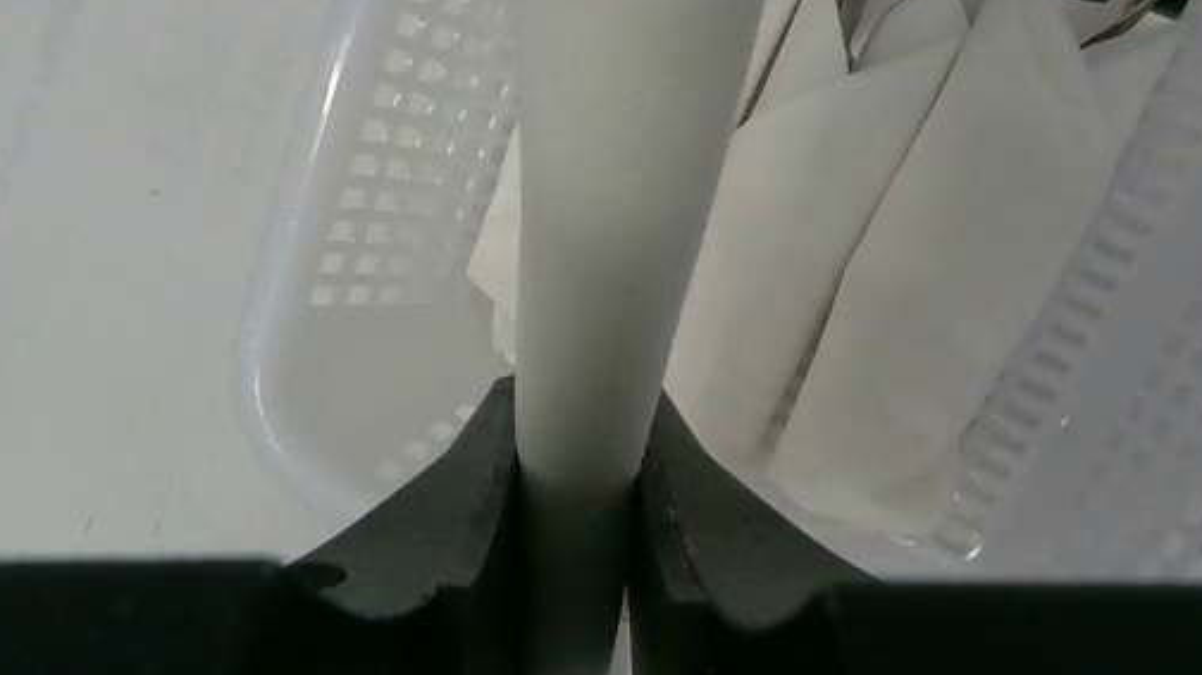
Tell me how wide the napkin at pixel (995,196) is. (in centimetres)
About 5.5 cm

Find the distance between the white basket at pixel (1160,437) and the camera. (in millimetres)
About 265 mm

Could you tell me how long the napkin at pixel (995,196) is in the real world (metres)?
About 0.157 m

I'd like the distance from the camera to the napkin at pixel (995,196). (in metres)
About 0.273 m

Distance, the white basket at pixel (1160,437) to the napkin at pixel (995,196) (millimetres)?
About 83 mm

